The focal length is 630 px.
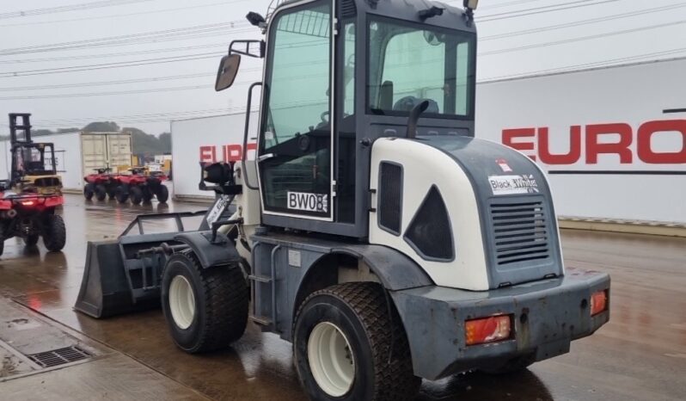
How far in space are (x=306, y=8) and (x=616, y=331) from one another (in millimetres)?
4315

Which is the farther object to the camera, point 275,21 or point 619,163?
point 619,163

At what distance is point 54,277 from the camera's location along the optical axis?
952cm

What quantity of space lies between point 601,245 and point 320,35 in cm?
922

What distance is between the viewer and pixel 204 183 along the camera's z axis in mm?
5805

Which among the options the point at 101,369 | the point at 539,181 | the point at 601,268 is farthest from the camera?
the point at 601,268

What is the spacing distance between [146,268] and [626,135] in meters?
10.9

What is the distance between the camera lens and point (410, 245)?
13.2 ft

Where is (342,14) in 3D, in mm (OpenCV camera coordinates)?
(-3, -1262, 4293)

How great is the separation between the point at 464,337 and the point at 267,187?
234 centimetres

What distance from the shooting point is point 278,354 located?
5.60 metres

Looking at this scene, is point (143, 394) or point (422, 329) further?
point (143, 394)

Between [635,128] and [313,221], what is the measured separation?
36.0ft

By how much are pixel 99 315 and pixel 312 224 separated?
3375 millimetres

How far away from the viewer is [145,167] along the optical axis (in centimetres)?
2722

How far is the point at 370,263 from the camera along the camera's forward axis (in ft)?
12.7

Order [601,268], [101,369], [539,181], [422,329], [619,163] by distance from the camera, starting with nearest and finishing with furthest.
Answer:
[422,329]
[539,181]
[101,369]
[601,268]
[619,163]

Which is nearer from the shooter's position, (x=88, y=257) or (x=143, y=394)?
(x=143, y=394)

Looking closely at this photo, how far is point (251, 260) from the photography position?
514 centimetres

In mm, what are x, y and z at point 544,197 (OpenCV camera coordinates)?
(1350, -20, 4238)

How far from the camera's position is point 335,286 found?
4145 mm

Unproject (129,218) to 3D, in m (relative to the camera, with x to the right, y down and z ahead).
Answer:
(-6.50, 0.54, 19.25)

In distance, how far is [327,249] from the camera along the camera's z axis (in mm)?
4285
